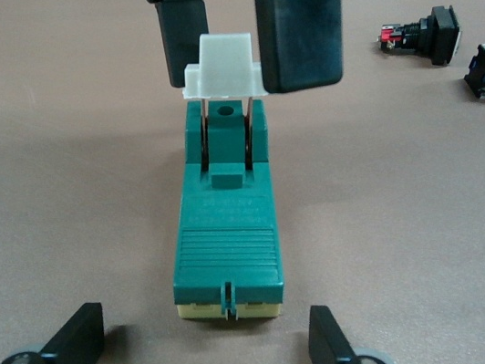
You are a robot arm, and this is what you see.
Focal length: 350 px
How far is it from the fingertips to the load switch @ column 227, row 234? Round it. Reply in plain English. The distance from the fingertips to the load switch @ column 227, row 234 is 5 cm.
